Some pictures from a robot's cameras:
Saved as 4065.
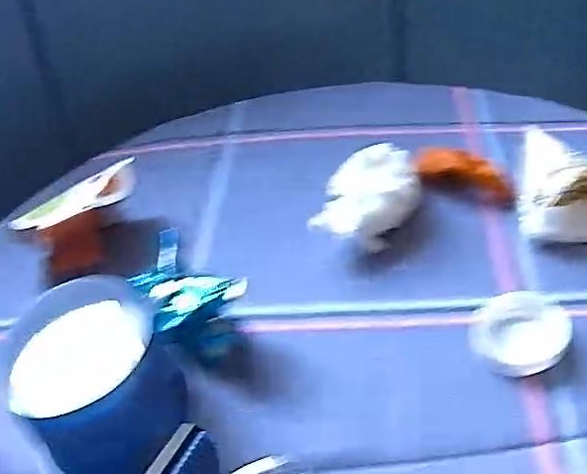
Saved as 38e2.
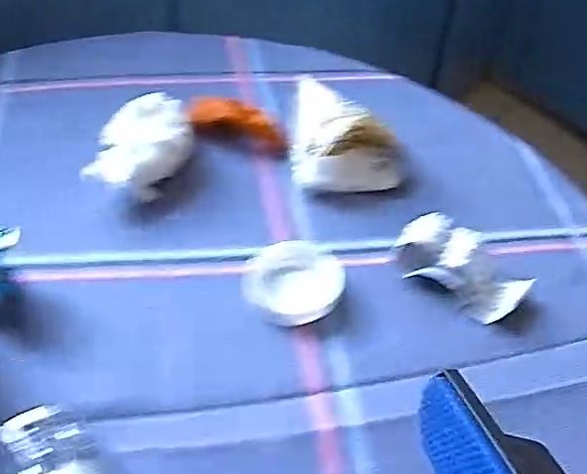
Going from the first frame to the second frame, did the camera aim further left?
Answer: no
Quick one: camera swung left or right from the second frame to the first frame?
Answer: left
